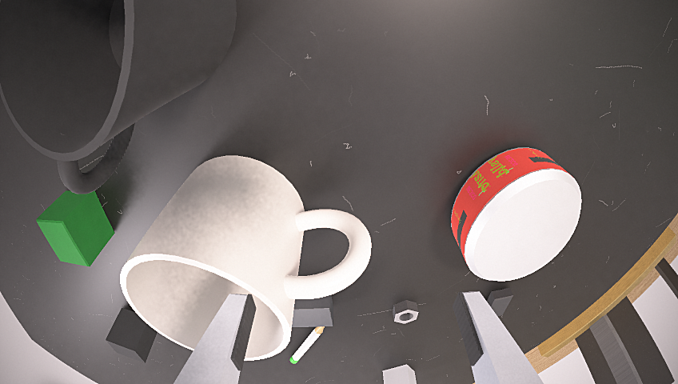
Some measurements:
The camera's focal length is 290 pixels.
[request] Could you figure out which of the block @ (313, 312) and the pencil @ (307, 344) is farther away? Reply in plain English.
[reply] The pencil lies farther out.
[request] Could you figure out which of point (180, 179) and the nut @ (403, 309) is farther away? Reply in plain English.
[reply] The nut @ (403, 309) lies farther out.
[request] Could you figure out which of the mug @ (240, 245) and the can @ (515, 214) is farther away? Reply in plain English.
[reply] The can lies farther out.
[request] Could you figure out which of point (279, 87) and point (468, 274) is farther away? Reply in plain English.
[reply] Point (468, 274) lies farther out.
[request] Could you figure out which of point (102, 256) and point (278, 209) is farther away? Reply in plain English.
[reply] Point (102, 256) lies farther out.
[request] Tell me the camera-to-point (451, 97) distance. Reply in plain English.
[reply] Close to 0.136m.
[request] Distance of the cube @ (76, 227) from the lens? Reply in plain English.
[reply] It's roughly 0.141m from the lens.
